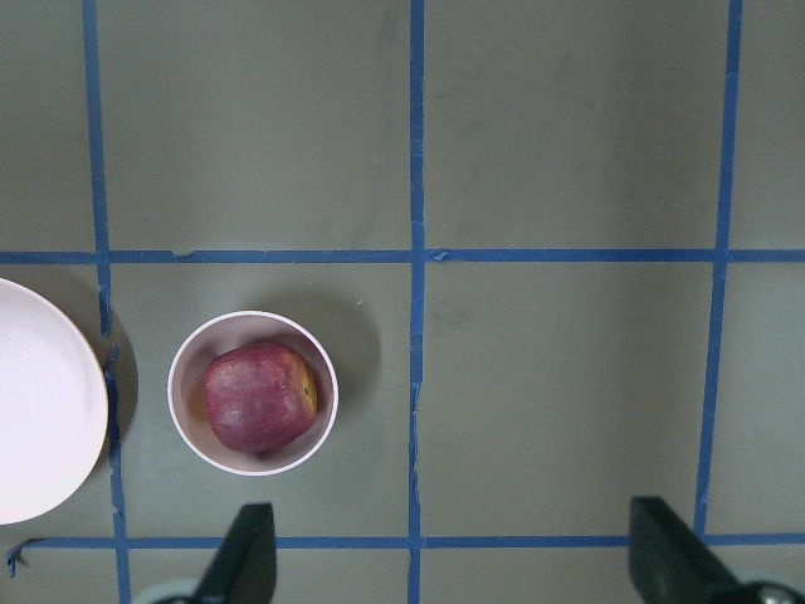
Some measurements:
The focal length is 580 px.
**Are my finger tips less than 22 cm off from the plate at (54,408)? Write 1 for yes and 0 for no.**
0

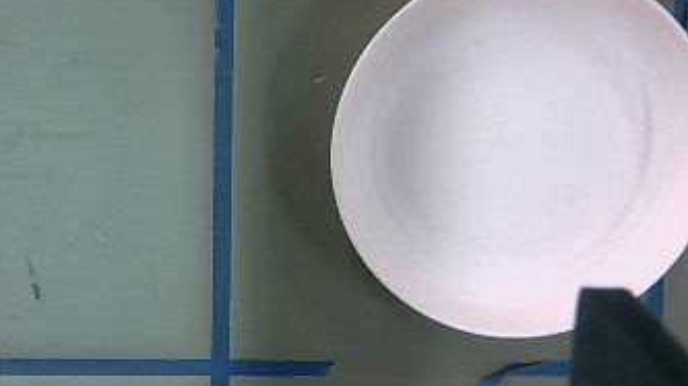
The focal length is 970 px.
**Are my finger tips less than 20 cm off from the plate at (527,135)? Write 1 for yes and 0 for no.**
0

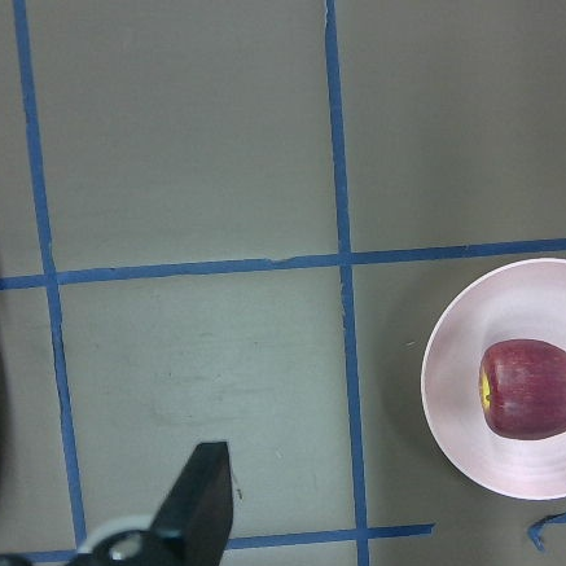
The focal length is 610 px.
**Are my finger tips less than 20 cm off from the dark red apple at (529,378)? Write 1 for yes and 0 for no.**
0

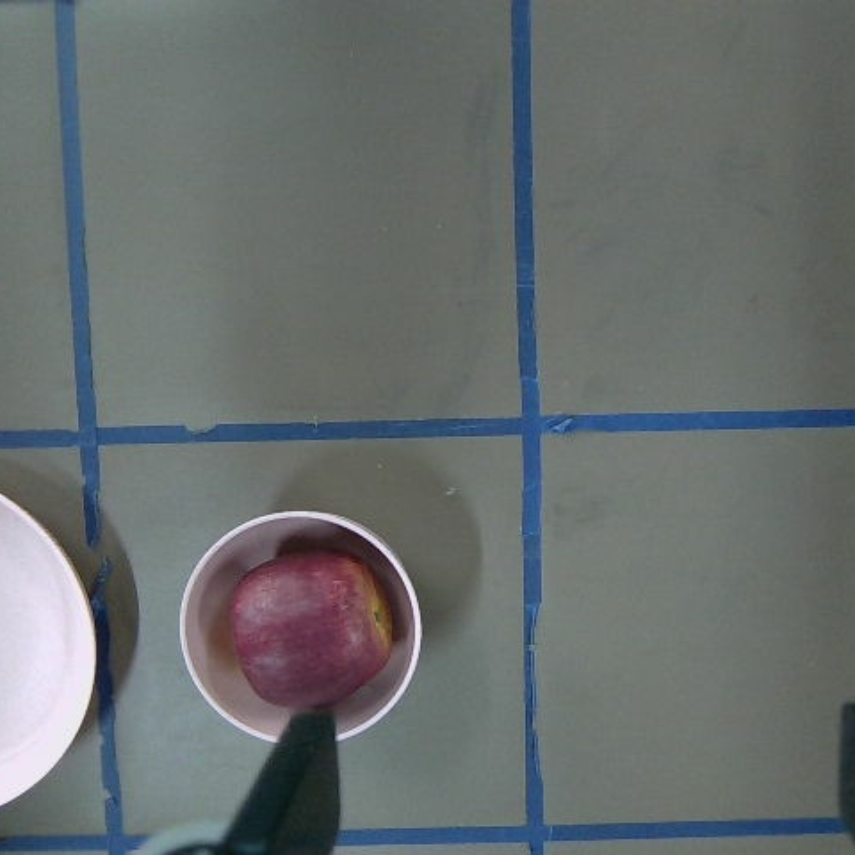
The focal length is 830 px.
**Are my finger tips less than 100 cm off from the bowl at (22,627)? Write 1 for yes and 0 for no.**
1

